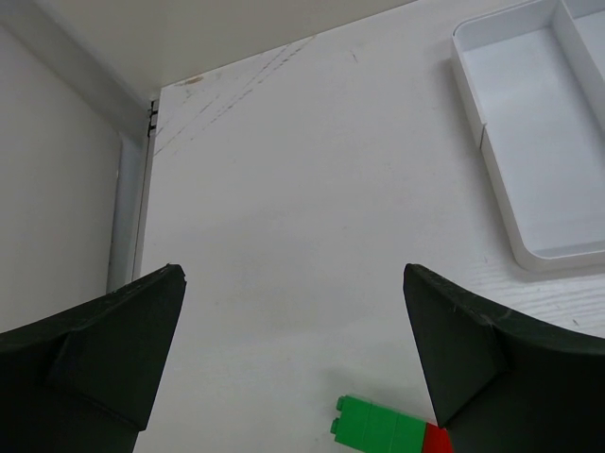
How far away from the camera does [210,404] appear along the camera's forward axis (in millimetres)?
347

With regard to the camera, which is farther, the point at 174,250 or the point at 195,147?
the point at 195,147

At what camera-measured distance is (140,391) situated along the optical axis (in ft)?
0.370

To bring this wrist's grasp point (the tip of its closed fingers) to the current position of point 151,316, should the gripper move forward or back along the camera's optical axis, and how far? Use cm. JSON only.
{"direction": "back", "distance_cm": 2.8}

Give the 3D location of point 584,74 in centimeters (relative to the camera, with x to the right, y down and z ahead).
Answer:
(26.3, -14.9, 34.5)

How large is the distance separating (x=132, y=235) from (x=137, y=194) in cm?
6.2

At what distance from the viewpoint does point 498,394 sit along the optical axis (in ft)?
0.251

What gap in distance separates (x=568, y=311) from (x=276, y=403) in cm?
25.5

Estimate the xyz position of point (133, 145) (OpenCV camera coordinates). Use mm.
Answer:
(-294, -148, 630)

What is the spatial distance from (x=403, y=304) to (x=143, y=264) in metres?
0.301

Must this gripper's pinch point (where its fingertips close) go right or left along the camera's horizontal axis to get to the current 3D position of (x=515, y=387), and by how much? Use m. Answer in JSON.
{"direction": "right", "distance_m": 0.046}

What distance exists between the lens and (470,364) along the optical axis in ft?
0.293

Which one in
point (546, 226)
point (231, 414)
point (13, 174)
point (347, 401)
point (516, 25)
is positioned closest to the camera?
point (347, 401)

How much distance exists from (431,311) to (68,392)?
0.099 m

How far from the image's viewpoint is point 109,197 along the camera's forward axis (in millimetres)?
568

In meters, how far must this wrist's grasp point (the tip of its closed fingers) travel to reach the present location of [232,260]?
0.264

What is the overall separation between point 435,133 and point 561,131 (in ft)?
0.372

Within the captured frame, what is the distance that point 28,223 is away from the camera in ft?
1.383

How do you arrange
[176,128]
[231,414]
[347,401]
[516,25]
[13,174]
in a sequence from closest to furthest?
[347,401]
[231,414]
[516,25]
[13,174]
[176,128]

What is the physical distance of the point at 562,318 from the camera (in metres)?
0.289

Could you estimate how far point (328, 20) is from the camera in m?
0.483

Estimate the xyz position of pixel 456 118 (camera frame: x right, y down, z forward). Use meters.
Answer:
(0.159, -0.119, 0.387)

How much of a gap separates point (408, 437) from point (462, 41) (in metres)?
0.388

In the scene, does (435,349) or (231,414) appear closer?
(435,349)

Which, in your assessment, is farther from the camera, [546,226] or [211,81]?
[211,81]

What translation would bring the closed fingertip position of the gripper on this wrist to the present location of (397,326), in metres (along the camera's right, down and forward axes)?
(0.087, 0.067, 0.176)

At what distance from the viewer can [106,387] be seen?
95 mm
